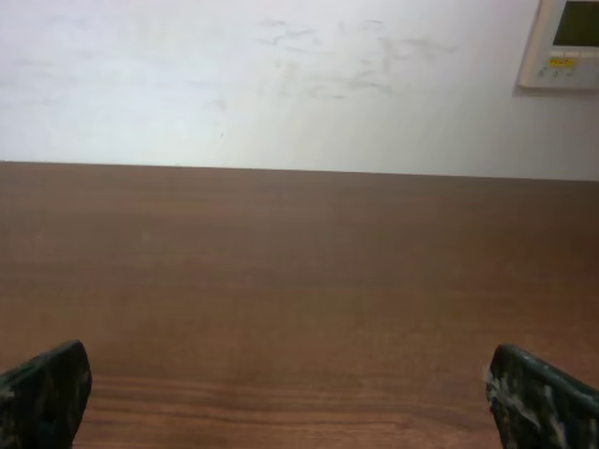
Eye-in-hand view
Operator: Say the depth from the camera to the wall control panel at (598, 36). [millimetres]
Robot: 548 millimetres
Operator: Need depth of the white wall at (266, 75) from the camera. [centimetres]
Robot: 56.3 centimetres
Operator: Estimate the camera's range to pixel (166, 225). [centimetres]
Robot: 47.7 centimetres
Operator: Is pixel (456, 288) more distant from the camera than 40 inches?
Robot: no
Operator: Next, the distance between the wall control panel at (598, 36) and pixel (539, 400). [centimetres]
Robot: 65.4 centimetres
